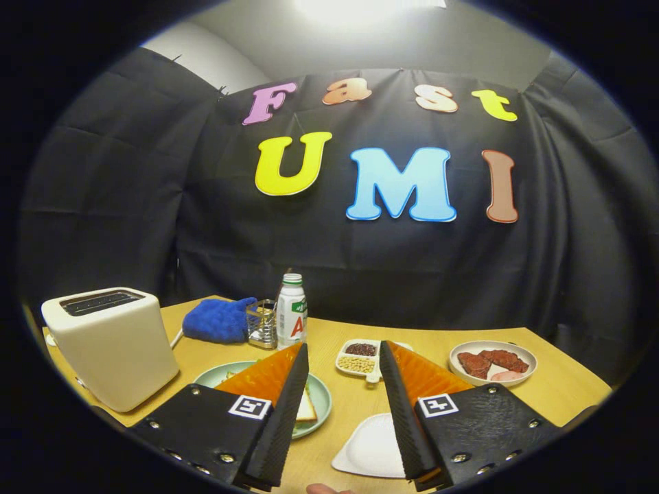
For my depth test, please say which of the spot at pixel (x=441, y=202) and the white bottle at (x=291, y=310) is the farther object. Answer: spot at pixel (x=441, y=202)
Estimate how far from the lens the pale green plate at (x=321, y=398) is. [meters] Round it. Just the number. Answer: 0.25
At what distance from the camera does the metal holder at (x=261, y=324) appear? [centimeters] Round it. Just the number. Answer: 46
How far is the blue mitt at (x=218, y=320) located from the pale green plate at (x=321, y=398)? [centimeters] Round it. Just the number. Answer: 32
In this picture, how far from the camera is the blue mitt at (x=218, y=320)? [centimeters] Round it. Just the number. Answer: 45
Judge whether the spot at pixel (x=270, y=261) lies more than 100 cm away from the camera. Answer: No.
